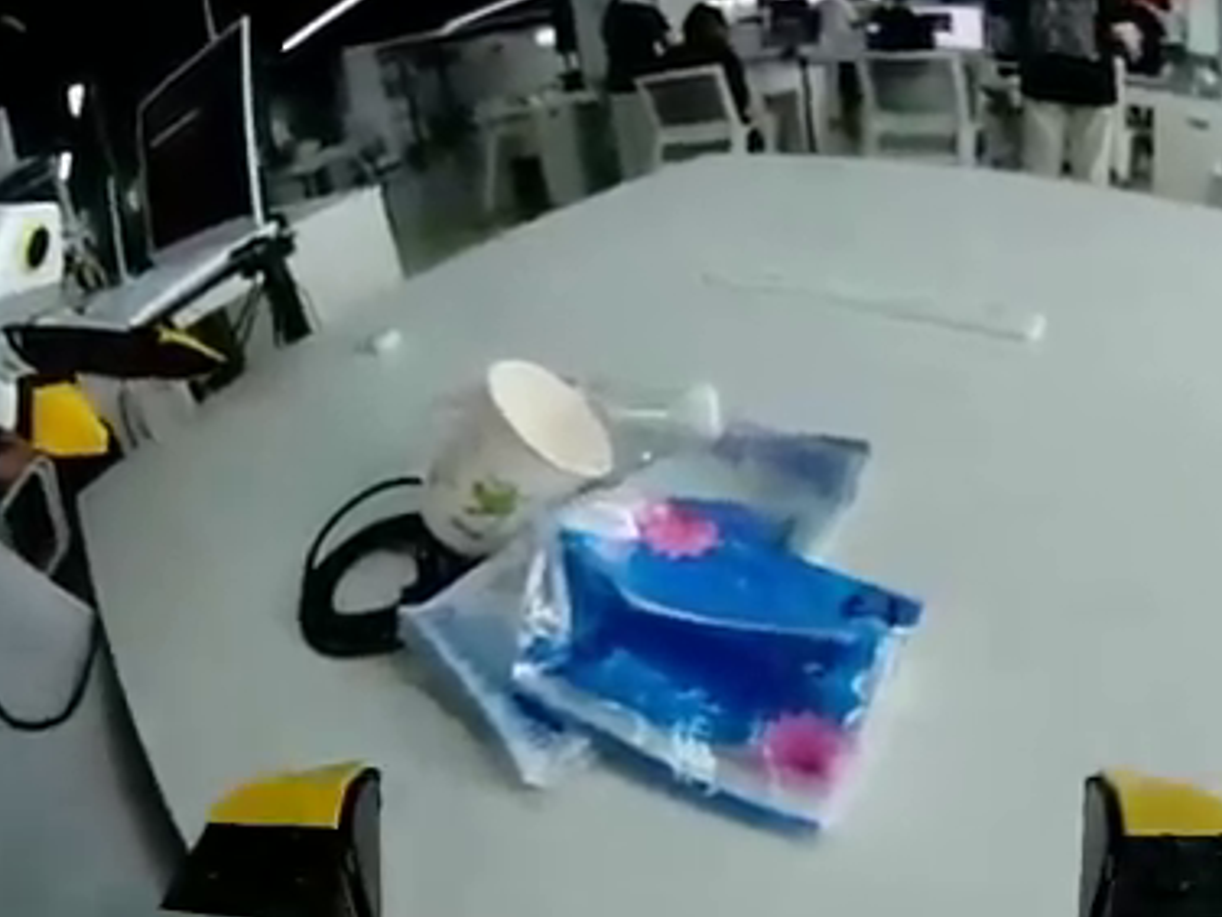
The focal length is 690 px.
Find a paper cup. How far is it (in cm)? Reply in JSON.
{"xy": [524, 447], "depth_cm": 28.4}
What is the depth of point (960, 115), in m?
2.317
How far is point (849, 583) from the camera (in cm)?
27.2
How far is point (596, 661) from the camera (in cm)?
24.9
